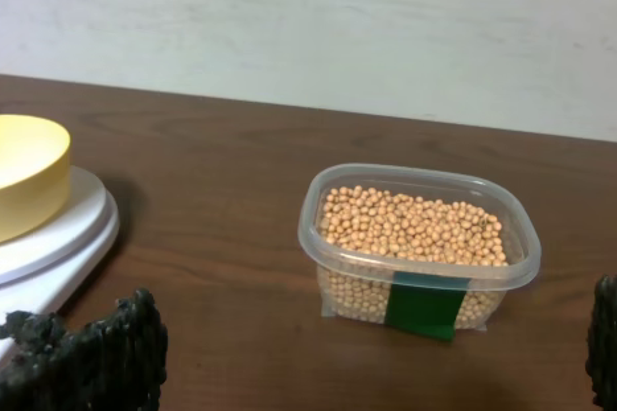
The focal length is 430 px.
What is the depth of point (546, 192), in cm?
48.9
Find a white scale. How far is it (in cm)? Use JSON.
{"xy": [23, 274], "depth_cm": 26.5}
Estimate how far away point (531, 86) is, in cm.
59.8
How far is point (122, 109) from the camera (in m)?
0.555
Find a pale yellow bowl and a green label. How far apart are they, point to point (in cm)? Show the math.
Pale yellow bowl: at (8, 148), depth ~ 32.3 cm
Green label: at (422, 309), depth ~ 27.6 cm
Gap in the image plane ~ 32.7 cm
Depth gap = 32.3 - 27.6 = 4.7 cm
Straight-line distance = sqrt(gap in the image plane**2 + depth gap**2) = sqrt(32.7**2 + 4.7**2) = 33.0 cm
